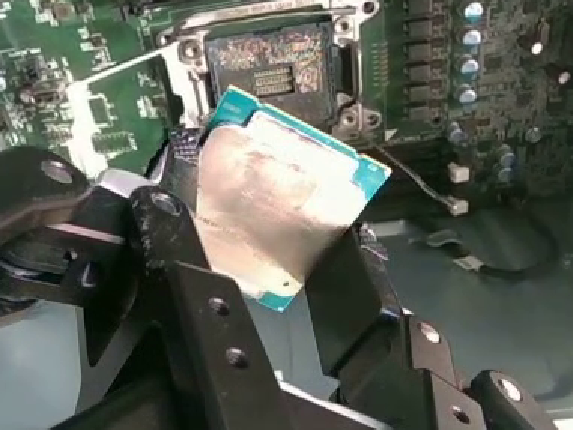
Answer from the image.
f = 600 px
**depth of the cpu at 278,188**
5.5 in

**What is the depth value of the spot at pixel 297,248?**
5.8 in

**Guess how far the spot at pixel 400,233 is from the lens.**
13.5 in

**Is the spot at pixel 245,283 less than 14 in from the camera? (yes/no)**
Yes

**the spot at pixel 56,230 further than 1.8 in from cam
(yes/no)**
Yes

**Give an estimate of the distance between the cpu at 278,188 and the spot at pixel 122,128.**
7.3 in

**Say the depth of the spot at pixel 503,324.**
10.9 in

**Given 6 in, is the spot at pixel 385,101 nearer the camera than that? (yes/no)**
No

